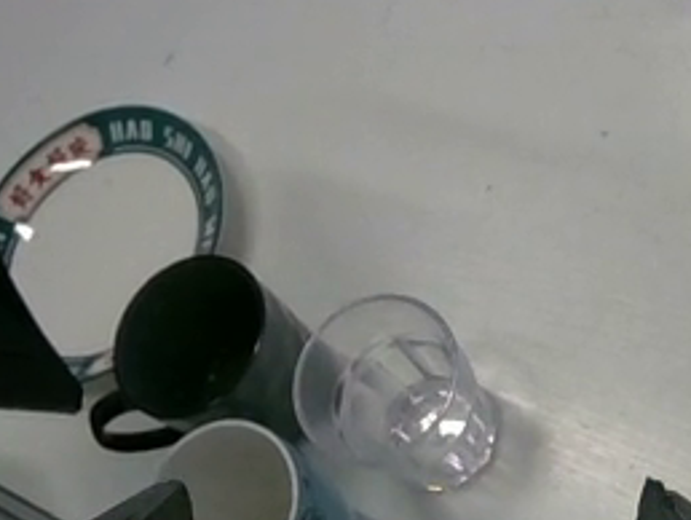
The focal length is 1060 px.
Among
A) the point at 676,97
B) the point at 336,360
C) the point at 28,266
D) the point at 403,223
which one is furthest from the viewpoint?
the point at 28,266

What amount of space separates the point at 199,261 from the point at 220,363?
7.5cm

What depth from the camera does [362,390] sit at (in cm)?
53.9

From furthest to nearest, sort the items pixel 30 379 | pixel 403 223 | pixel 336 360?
pixel 403 223
pixel 336 360
pixel 30 379

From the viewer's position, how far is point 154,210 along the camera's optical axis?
2.323 feet

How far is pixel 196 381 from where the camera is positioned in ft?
1.963

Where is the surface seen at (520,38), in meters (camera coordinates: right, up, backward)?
(0.108, 0.134, -0.653)

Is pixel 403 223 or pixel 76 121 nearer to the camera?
pixel 403 223

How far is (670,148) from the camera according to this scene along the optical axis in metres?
0.578

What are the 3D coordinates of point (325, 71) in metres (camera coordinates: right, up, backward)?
(-0.012, 0.121, -0.709)

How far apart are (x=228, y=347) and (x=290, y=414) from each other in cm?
7.8

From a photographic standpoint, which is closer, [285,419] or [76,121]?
[285,419]

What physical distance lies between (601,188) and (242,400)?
0.754 ft

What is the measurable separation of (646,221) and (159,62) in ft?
1.251

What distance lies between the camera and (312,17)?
2.411ft

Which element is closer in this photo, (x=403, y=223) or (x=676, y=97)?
(x=676, y=97)

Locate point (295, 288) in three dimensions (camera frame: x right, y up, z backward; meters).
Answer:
(-0.029, -0.018, -0.643)

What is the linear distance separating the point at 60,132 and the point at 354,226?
23.9cm

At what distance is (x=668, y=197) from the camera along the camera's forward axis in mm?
565

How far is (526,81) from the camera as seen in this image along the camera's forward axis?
63.9 cm

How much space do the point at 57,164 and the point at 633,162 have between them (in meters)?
0.397

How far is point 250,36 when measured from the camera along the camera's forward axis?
2.468 feet

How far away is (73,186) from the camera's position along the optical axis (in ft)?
2.458
